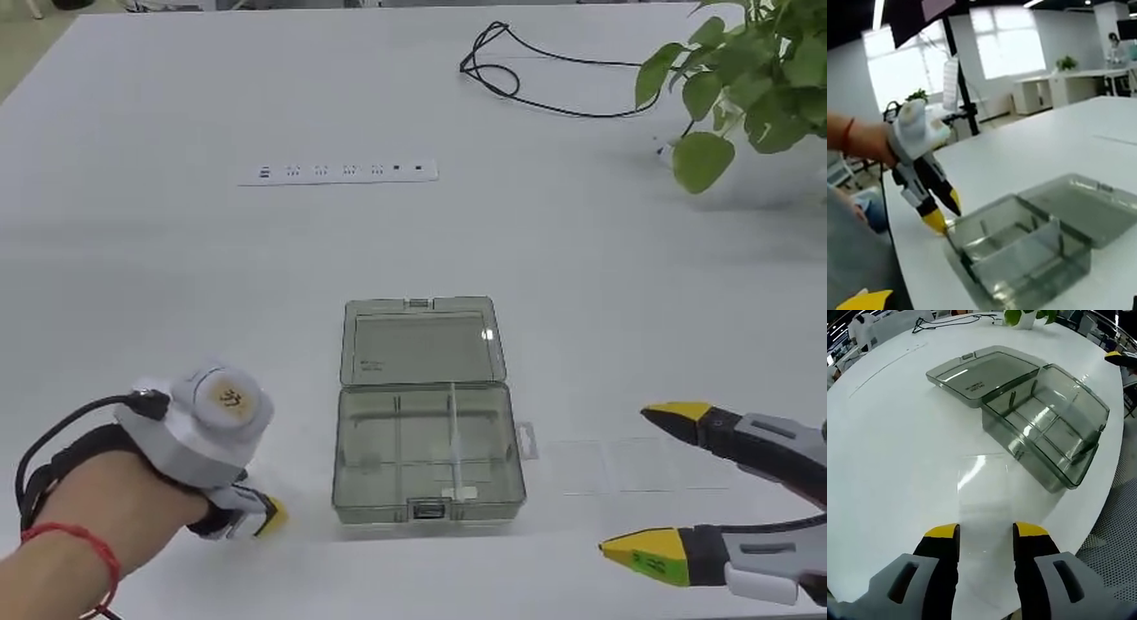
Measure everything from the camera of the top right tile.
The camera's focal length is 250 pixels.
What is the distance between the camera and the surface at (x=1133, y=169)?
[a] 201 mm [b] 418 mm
[b] 418 mm
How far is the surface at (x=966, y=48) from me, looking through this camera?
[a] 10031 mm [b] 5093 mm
[b] 5093 mm
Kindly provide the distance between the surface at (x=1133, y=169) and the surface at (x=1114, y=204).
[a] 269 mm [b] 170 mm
[b] 170 mm
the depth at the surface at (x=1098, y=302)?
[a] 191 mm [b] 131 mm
[a] 191 mm
